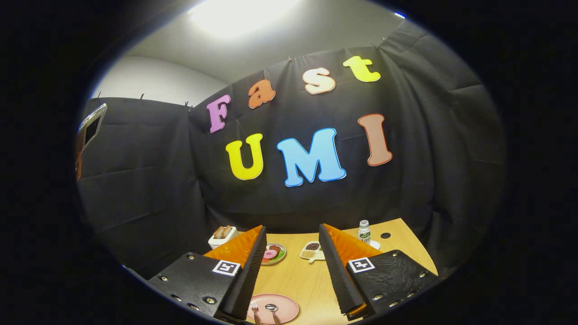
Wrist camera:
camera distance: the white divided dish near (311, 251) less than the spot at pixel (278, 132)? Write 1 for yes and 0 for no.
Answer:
1
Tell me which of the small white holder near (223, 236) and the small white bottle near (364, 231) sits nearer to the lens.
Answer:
the small white bottle
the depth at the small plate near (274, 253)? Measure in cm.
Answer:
64.8 centimetres
